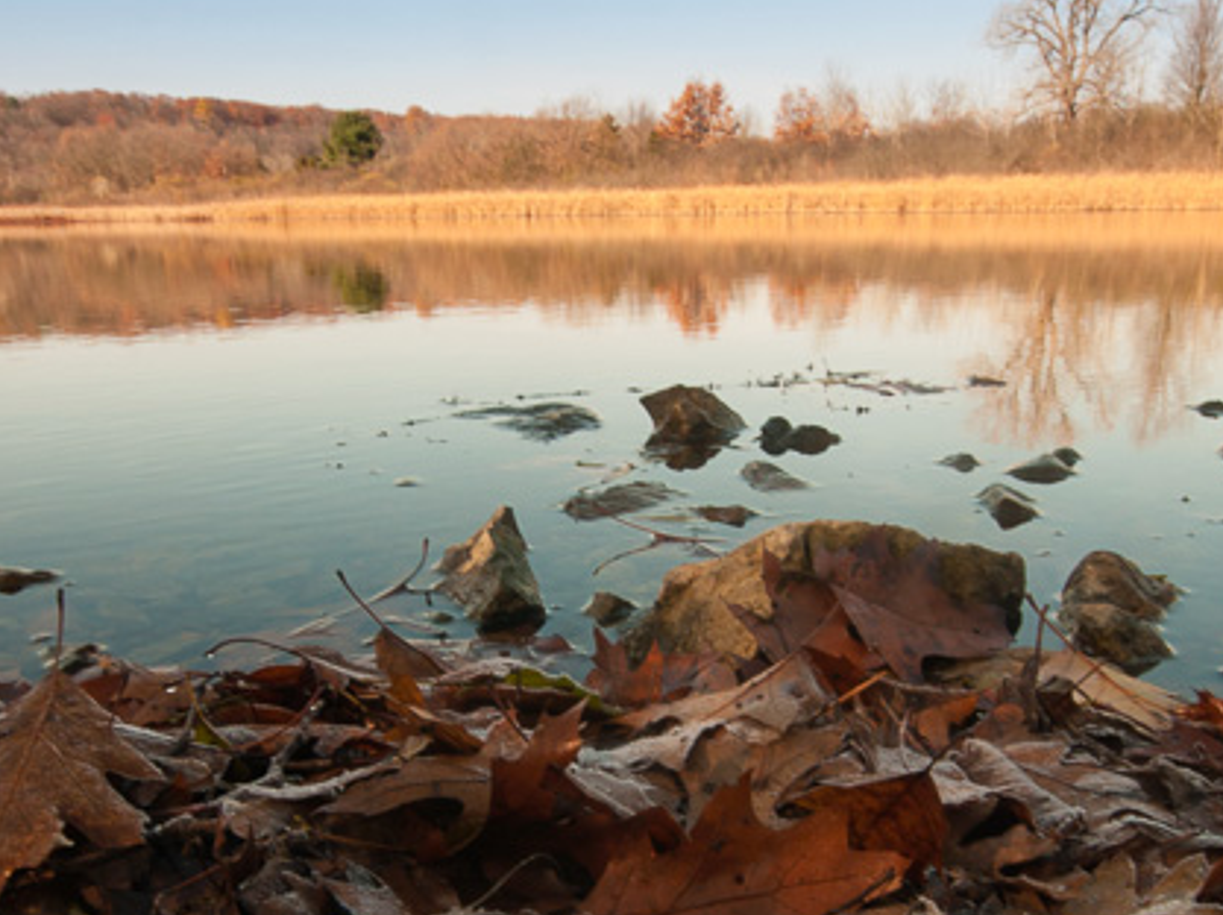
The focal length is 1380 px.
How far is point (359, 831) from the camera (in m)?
0.463
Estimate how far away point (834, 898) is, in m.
0.397
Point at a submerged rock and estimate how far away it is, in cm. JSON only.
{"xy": [796, 549], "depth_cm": 115.8}
